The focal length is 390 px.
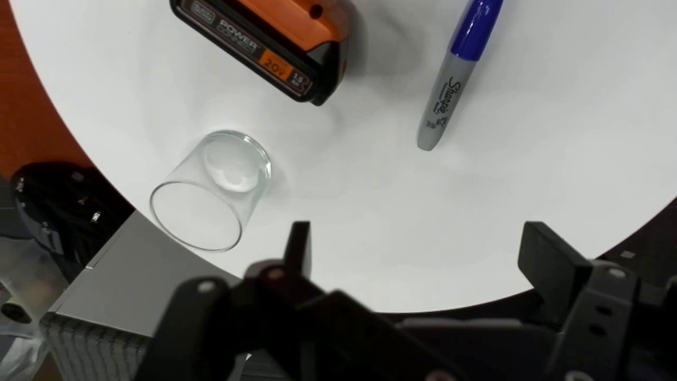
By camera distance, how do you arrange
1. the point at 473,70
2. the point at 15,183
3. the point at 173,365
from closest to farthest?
1. the point at 173,365
2. the point at 473,70
3. the point at 15,183

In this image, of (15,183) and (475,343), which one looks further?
(15,183)

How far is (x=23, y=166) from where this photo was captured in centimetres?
144.5

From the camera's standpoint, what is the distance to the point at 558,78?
299 millimetres

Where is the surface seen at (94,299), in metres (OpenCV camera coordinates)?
(-0.698, 0.305, 1.099)

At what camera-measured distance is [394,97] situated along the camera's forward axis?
329 millimetres

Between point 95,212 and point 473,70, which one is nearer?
point 473,70

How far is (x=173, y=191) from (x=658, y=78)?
38.7 centimetres

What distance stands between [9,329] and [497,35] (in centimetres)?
240.2

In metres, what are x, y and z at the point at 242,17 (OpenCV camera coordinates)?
(-0.059, -0.104, 0.232)

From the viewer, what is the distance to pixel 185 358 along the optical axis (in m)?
0.08

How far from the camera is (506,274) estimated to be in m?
0.44

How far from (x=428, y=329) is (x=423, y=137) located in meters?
0.26

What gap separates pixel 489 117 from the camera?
327 mm

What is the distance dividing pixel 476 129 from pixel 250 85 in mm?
201

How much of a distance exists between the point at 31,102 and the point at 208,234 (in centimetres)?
141.0

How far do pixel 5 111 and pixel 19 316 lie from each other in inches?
39.48

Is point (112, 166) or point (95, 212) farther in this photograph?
point (95, 212)

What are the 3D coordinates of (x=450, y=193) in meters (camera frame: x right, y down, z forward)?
(0.107, 0.002, 0.381)

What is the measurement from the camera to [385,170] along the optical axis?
377 mm

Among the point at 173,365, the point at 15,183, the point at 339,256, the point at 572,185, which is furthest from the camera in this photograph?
the point at 15,183

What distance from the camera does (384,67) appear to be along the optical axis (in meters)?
0.31

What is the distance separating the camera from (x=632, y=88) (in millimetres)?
296
